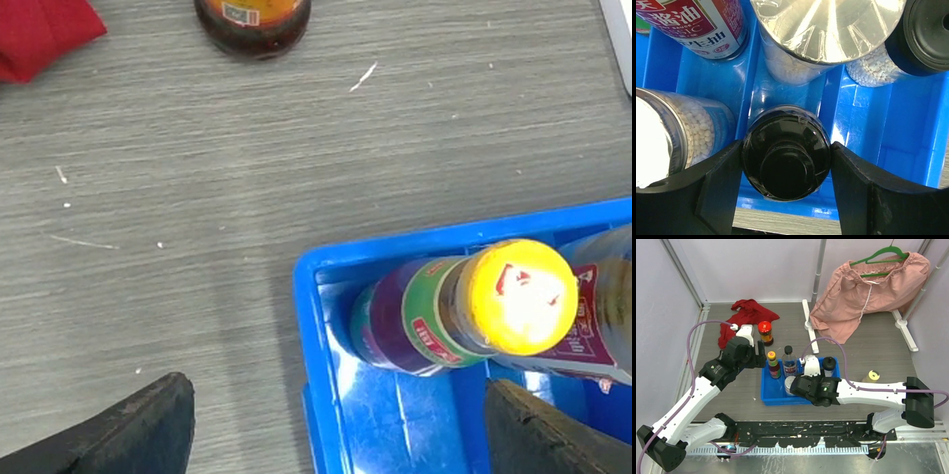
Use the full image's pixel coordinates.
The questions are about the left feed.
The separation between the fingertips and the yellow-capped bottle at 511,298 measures 5cm.
